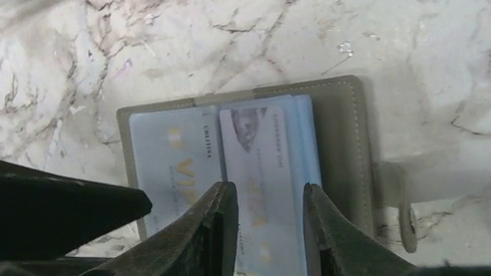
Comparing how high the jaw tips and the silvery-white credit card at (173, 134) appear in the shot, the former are lower.
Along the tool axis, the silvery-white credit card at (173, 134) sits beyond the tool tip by 8.1 centimeters.
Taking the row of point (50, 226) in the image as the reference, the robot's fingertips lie above it.
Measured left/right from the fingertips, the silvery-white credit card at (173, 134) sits 5.8 centimeters left.
